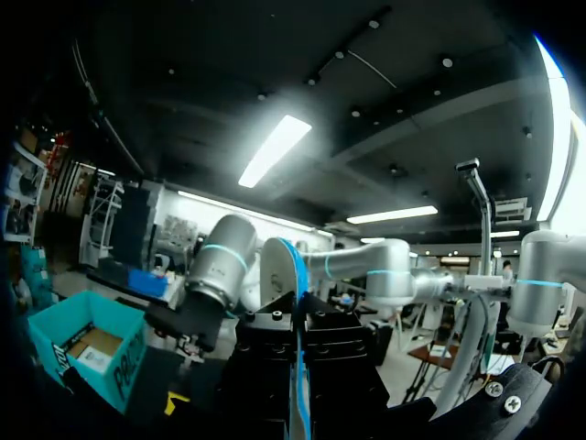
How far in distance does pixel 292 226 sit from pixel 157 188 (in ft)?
12.354

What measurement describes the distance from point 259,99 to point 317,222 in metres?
3.398

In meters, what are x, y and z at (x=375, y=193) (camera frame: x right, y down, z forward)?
(1.519, -0.617, 3.557)

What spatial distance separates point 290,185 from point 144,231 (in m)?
2.775

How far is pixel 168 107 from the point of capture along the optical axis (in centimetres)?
195.1

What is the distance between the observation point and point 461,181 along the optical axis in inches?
91.16

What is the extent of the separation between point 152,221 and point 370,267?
191.6 centimetres

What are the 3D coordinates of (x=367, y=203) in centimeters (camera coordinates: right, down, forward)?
(149.9, -48.3, 399.8)

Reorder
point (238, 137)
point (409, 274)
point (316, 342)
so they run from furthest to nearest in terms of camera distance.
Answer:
1. point (238, 137)
2. point (409, 274)
3. point (316, 342)

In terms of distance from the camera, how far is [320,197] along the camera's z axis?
13.784 ft

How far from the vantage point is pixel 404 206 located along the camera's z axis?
145.31 inches

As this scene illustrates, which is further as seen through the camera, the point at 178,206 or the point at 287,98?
the point at 178,206

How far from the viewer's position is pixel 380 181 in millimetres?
3133

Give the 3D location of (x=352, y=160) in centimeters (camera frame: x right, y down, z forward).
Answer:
(82.8, -99.4, 279.7)

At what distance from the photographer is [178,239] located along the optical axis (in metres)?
3.847

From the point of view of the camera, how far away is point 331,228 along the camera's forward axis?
16.365 feet

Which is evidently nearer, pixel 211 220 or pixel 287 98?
pixel 287 98

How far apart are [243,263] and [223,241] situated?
52mm

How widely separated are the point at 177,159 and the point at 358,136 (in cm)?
356.3

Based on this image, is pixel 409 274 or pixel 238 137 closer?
pixel 409 274

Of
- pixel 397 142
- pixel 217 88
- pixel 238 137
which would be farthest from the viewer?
pixel 238 137

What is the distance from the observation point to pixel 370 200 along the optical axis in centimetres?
384.4

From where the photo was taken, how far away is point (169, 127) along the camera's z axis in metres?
2.398
